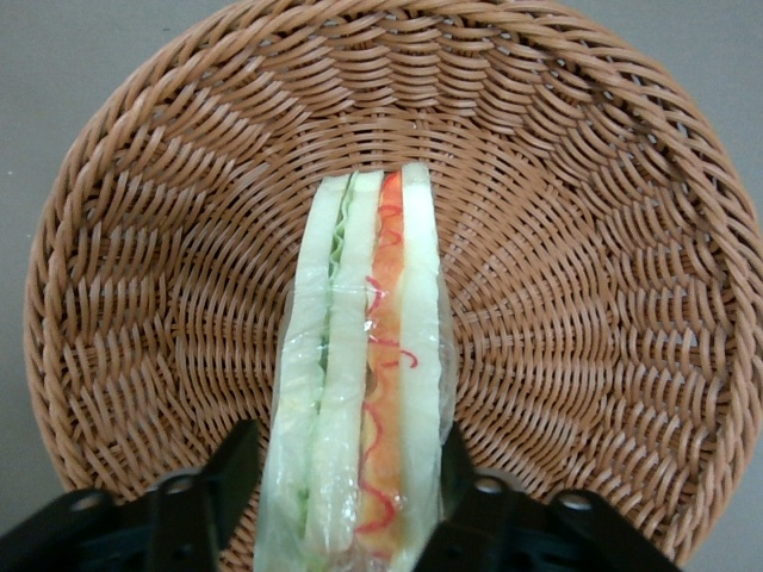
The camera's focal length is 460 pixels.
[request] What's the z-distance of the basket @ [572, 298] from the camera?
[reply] Approximately 21.6 cm.
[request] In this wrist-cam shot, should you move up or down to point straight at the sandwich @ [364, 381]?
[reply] Up.
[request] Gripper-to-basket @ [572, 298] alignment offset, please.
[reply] 10.1 cm to the right, then 4.0 cm up.
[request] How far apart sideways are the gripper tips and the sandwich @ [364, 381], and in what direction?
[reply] 0.6 cm to the right.
